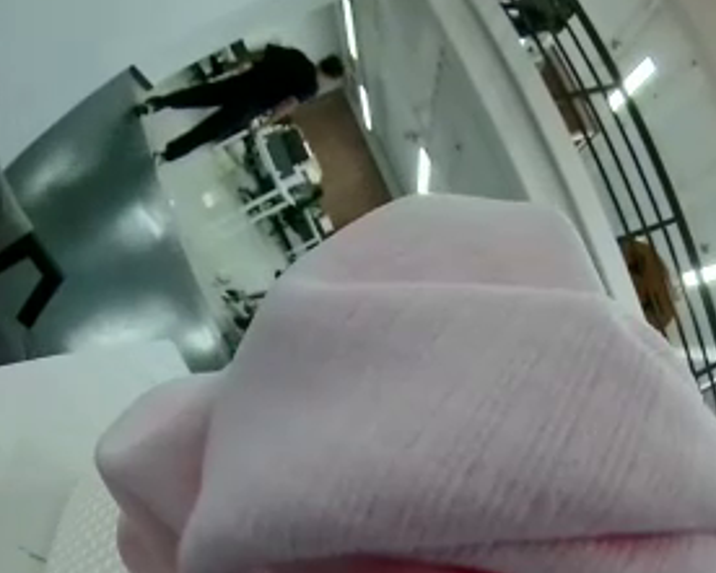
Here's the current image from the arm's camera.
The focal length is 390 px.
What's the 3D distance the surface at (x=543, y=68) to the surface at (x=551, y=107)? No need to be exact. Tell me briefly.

The vector from the surface at (x=543, y=68) to the surface at (x=551, y=107) has a length of 0.9m.

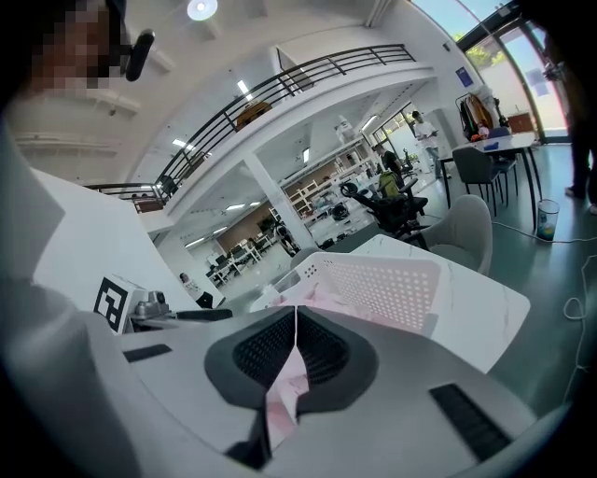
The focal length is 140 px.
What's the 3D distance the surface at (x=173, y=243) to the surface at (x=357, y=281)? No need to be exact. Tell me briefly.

The vector from the surface at (x=173, y=243) to the surface at (x=357, y=281) has a length of 5.3m.

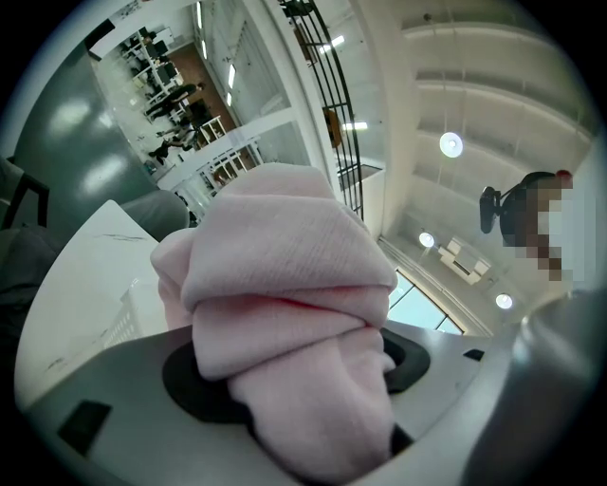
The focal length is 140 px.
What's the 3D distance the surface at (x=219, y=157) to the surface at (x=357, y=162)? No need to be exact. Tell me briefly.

The vector from the surface at (x=219, y=157) to the surface at (x=357, y=162) has a length of 3.0m.

